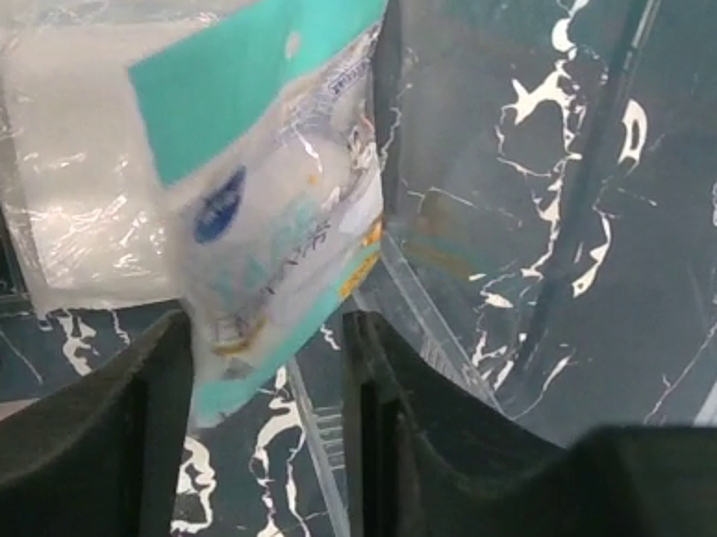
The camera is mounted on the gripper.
Q: Along the approach axis only, how far from the fingertips to the medicine kit box at <584, 162>?
A: 0.081 metres
Q: Current distance from fingertips to the white pouch at <47, 87>?
A: 0.069 metres
Q: For this frame, decide whether the end effector is aligned with the medicine kit box at <584, 162> to within 0.05 metres. Reply YES or NO.
A: NO
